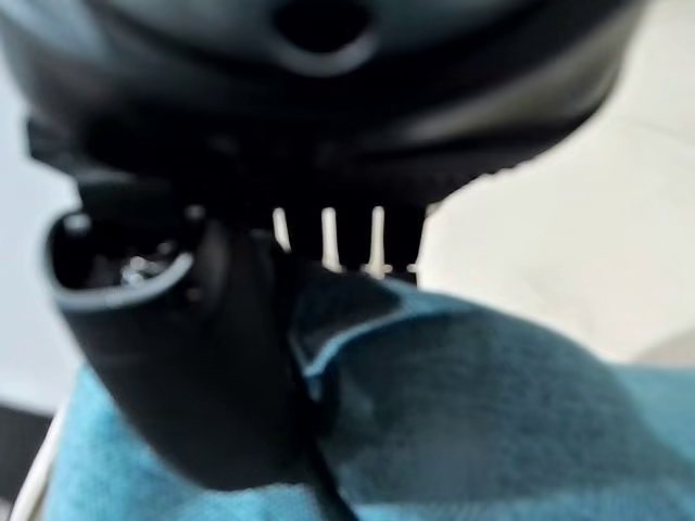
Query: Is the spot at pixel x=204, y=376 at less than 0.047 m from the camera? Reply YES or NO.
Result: NO
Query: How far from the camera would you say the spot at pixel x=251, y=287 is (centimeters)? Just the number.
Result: 6.7
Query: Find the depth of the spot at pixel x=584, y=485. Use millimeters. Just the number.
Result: 82
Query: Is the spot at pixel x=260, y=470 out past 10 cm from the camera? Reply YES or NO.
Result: NO
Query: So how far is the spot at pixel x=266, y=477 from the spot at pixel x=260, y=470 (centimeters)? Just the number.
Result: 0.3
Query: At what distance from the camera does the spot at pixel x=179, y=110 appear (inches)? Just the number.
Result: 2.0
